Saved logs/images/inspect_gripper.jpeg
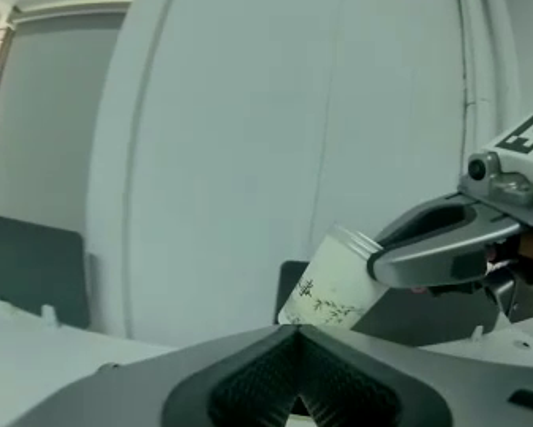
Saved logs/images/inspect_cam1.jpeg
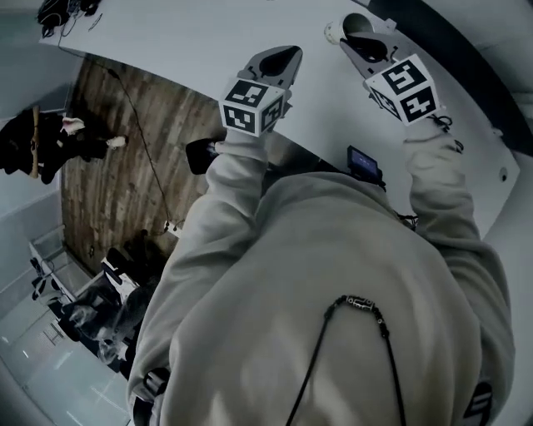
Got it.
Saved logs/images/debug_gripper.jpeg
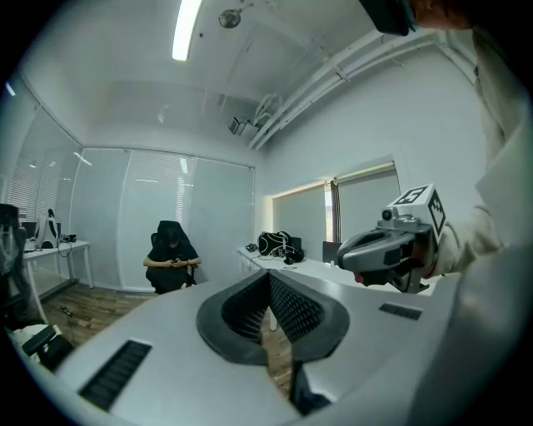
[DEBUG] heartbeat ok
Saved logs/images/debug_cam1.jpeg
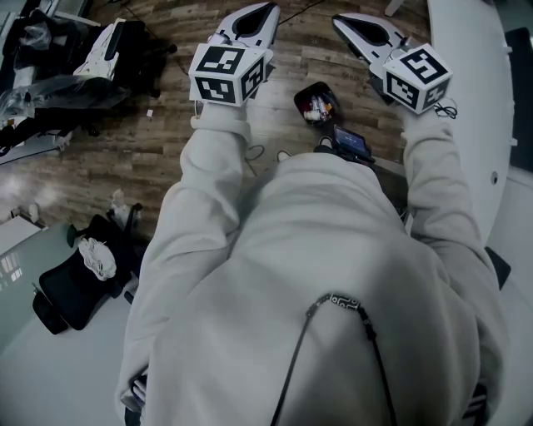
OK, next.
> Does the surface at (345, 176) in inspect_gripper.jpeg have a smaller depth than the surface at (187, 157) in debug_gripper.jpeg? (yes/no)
yes
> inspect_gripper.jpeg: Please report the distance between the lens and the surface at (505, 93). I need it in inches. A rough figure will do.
25 in
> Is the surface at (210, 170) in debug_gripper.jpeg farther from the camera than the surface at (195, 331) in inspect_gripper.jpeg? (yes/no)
yes
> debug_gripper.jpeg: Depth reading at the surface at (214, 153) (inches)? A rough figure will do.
85 in
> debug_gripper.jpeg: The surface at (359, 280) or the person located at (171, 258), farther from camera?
the person located at (171, 258)
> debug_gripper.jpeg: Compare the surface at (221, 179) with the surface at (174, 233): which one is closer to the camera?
the surface at (174, 233)
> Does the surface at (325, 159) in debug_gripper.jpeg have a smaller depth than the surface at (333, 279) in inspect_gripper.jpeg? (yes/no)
no
